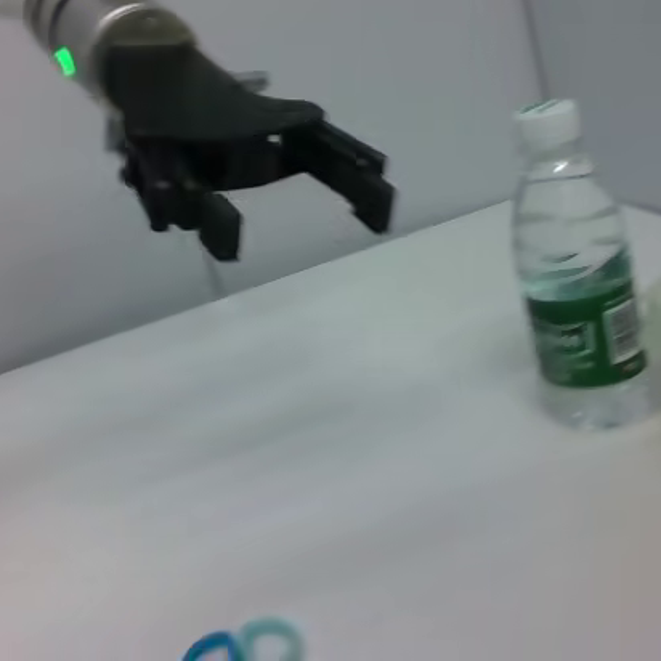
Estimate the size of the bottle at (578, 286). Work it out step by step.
Actual size ~ 18.2 cm
Endpoints: (542, 102), (607, 428)
Size in the image = sqrt((607 - 542)**2 + (428 - 102)**2) = 332 px
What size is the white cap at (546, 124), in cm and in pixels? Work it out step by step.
Actual size ~ 3.0 cm
Endpoints: (518, 132), (578, 117)
Size in the image = sqrt((578 - 518)**2 + (132 - 117)**2) = 62 px
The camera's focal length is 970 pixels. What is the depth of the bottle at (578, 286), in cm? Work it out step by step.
Distance from the camera = focal length * actual size / size in the image = 970 * 18.2 / 332 = 53.2 cm
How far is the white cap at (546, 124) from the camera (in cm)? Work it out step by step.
Distance from the camera = focal length * actual size / size in the image = 970 * 3.0 / 62 = 46.9 cm
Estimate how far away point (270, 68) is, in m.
0.883
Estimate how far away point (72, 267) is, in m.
0.890
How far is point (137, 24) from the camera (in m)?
0.440
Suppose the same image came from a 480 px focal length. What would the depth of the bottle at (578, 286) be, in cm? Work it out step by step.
Distance from the camera = focal length * actual size / size in the image = 480 * 18.2 / 332 = 26.3 cm
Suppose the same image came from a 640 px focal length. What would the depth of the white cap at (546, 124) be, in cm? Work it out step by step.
Distance from the camera = focal length * actual size / size in the image = 640 * 3.0 / 62 = 31.0 cm
